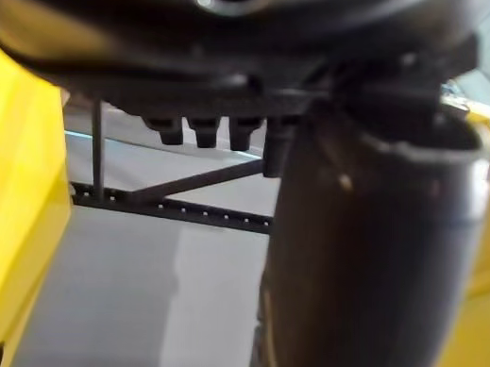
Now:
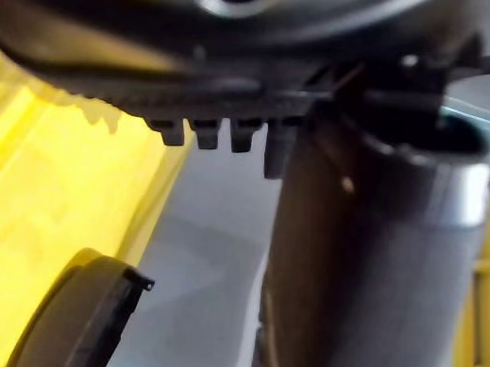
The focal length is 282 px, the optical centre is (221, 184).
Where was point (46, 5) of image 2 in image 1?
on the gripper
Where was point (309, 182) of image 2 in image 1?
on the gripper
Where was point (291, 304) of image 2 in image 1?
on the gripper
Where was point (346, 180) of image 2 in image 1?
on the gripper
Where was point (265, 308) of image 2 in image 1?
on the gripper
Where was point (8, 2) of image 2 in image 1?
on the gripper
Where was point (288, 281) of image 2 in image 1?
on the gripper
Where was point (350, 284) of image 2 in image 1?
on the gripper
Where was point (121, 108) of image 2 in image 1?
on the gripper
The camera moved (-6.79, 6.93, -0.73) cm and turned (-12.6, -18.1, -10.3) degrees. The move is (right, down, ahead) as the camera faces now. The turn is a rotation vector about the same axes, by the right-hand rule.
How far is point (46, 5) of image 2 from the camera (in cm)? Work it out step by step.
Same point in image 1: it moves with the camera, so can't triangulate
Depth ≈ 4.5 cm
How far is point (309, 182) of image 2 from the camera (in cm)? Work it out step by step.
Same point in image 1: it moves with the camera, so can't triangulate
Depth ≈ 5.5 cm
